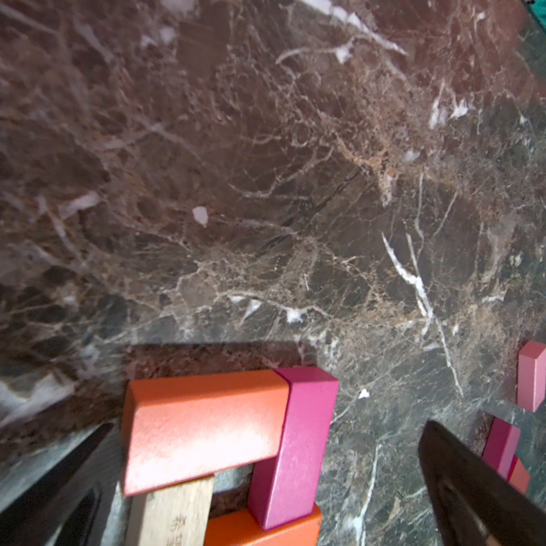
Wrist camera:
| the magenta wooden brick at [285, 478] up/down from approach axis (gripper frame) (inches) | 1.9 down |
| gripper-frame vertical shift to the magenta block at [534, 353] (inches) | 4.8 down |
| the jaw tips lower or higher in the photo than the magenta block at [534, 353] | lower |
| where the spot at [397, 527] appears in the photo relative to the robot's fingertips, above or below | below |
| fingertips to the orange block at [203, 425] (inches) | 1.0 |
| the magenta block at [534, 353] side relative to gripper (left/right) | right |
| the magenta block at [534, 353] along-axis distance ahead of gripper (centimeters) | 16.9 |
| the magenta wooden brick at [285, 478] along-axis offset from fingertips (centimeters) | 1.6 |
